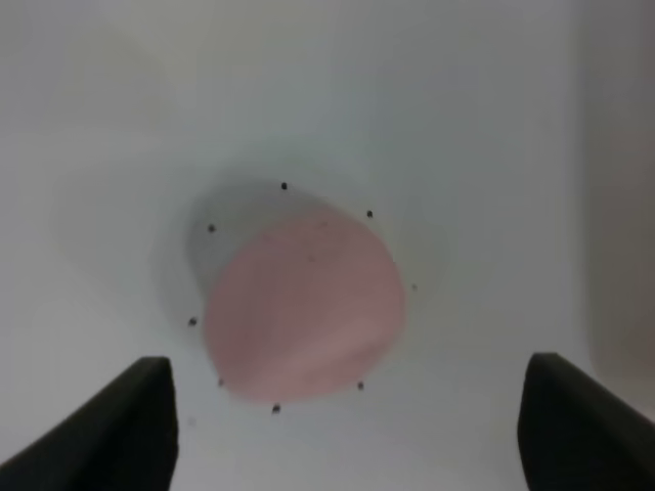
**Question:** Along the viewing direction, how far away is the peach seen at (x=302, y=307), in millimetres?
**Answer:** From the viewpoint of this photo, the peach seen at (x=302, y=307) is 228 mm away.

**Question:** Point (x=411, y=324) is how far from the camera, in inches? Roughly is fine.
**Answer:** Looking through the camera, point (x=411, y=324) is about 10 in away.

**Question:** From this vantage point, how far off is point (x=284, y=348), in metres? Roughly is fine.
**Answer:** Point (x=284, y=348) lies at roughly 0.23 m from the camera.

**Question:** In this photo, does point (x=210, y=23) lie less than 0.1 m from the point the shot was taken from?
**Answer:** No

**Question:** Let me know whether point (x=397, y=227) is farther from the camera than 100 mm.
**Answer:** Yes

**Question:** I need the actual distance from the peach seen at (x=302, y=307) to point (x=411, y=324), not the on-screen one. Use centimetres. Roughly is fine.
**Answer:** The actual distance between the peach seen at (x=302, y=307) and point (x=411, y=324) is close to 6 cm.

